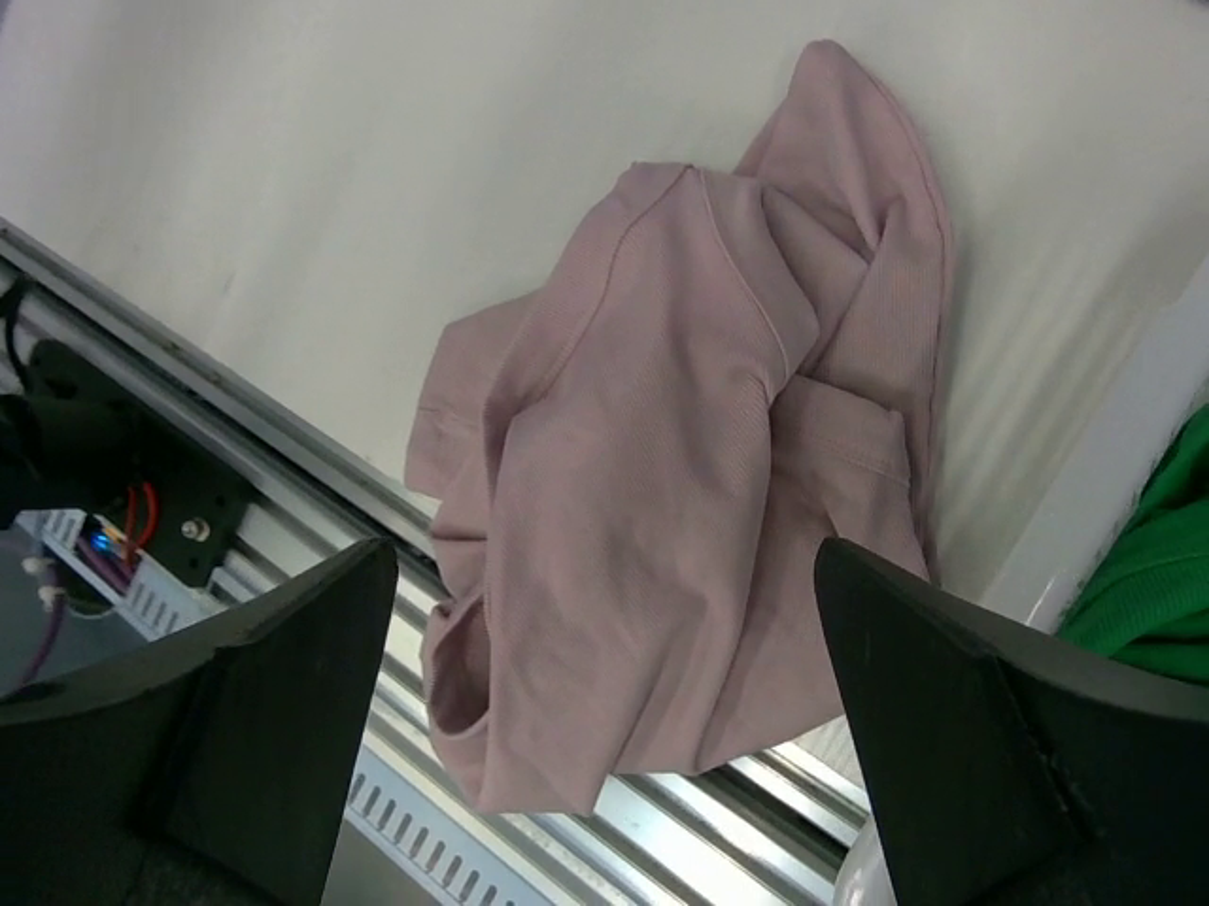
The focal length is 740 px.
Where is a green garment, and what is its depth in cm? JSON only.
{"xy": [1140, 614], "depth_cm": 21.0}
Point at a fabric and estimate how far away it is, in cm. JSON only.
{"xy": [648, 435], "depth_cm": 26.3}
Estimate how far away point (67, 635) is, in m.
0.46
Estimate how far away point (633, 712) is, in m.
0.28
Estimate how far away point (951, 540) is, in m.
0.29
